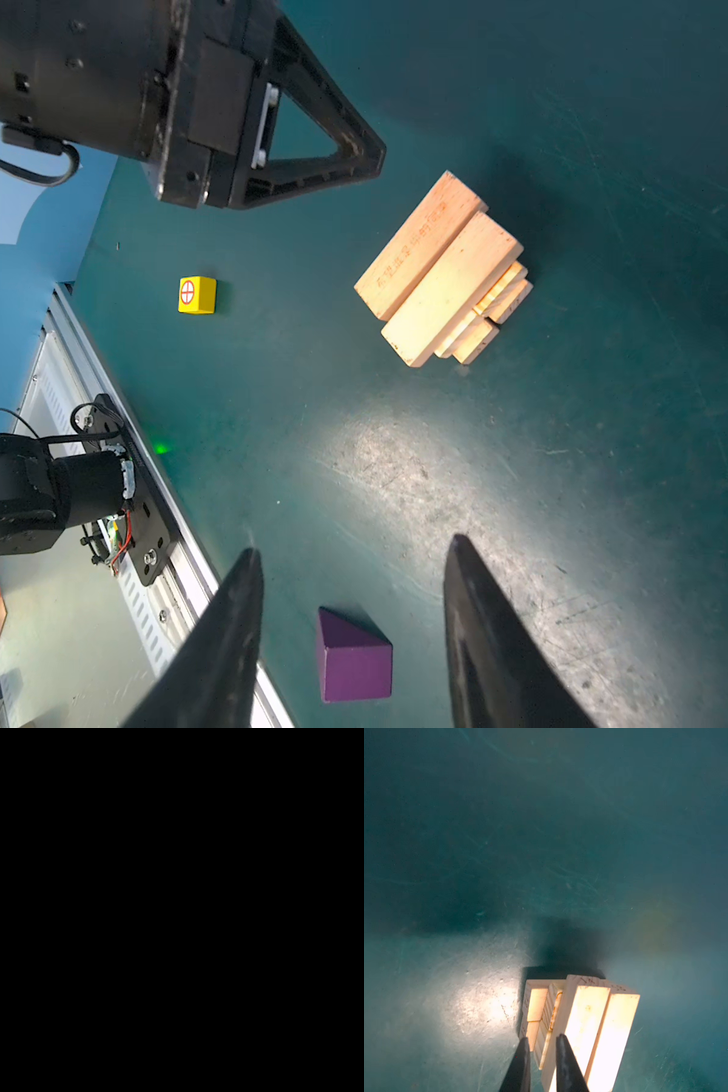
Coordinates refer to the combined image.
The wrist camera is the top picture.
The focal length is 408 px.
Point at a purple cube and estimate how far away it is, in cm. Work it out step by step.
Pixel: (354, 656)
Edge pixels: (316, 655), (392, 655)
Size in the image = 392 - 316 = 76 px
Actual size ≈ 4.6 cm
Distance = focal length * actual size / size in the image = 408 * 4.6 / 76 = 24.7 cm
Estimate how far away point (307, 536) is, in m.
0.292
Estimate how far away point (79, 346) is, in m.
0.536
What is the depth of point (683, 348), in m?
0.178
